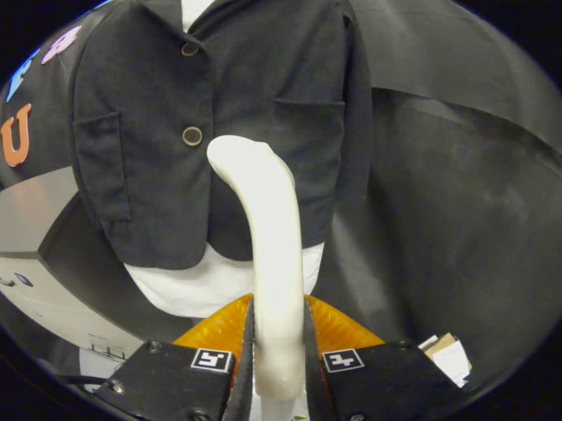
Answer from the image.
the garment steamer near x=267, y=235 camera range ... 127 mm.
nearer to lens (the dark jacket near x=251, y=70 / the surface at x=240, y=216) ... The dark jacket near x=251, y=70.
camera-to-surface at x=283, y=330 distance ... 100 mm.
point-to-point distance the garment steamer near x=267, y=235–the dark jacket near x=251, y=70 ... 206 mm.
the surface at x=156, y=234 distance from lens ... 234 mm.
